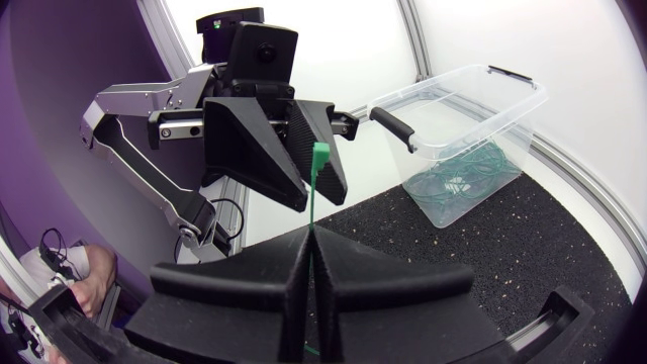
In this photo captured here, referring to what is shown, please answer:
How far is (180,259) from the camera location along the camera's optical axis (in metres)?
0.515

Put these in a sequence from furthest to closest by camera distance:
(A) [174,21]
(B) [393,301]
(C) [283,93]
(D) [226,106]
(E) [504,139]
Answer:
1. (A) [174,21]
2. (E) [504,139]
3. (C) [283,93]
4. (D) [226,106]
5. (B) [393,301]

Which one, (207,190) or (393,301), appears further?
(207,190)

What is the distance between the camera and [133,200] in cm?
115.9

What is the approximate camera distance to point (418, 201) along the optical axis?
0.367 metres

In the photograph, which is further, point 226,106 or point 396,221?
point 396,221

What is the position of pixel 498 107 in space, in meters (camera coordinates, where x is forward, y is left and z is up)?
(0.338, -0.372, 0.127)

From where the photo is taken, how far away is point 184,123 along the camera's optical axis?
0.129m

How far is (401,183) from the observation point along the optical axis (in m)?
0.455

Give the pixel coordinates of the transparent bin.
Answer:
(475, 121)

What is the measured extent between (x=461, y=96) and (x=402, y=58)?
1.296 feet

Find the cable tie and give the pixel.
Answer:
[319,157]

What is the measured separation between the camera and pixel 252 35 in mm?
136

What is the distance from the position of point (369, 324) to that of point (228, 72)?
0.581 ft

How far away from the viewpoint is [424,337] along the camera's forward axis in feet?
0.093

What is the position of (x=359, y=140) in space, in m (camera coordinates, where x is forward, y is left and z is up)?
(0.660, -0.133, 0.089)

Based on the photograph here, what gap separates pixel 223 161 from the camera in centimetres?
13.6

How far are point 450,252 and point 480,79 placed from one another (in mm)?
342

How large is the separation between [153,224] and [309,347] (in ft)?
4.987
